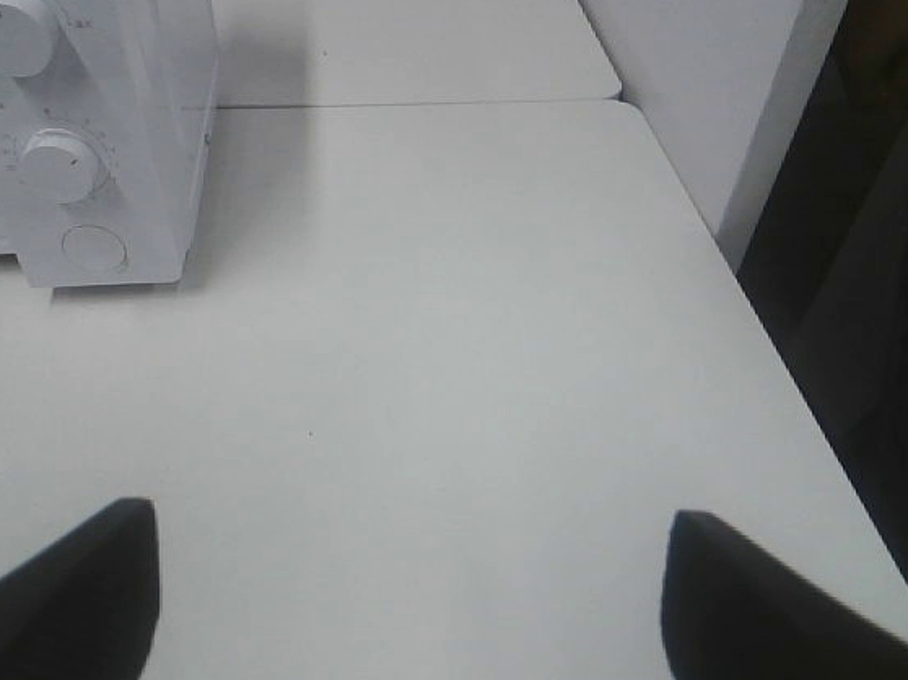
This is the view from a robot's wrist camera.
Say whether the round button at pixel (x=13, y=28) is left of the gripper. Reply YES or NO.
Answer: YES
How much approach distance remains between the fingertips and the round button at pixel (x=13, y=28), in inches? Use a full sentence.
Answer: The forward offset of the round button at pixel (x=13, y=28) from the gripper's fingertips along the gripper's pointing direction is 12.1 inches.
